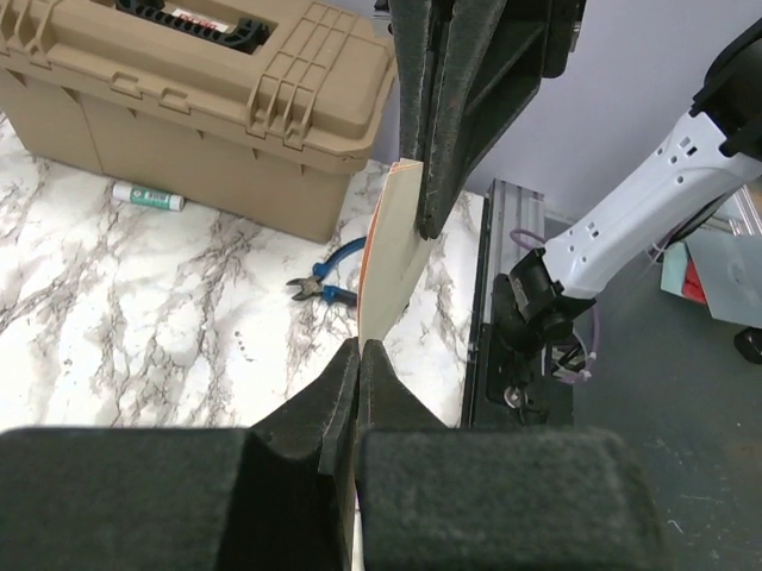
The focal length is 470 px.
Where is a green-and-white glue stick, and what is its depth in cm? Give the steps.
Position in the image: (125, 190)
Endpoints: (113, 189), (184, 205)
Size in pixels = √((184 - 113)² + (205 - 189)²) = 73 px
True size ≈ 8.7 cm
Depth = focal length · true size / size in pixels = 470 · 8.7 / 73 = 56.0 cm
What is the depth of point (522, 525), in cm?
3.0
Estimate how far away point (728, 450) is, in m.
0.60
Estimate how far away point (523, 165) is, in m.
0.77
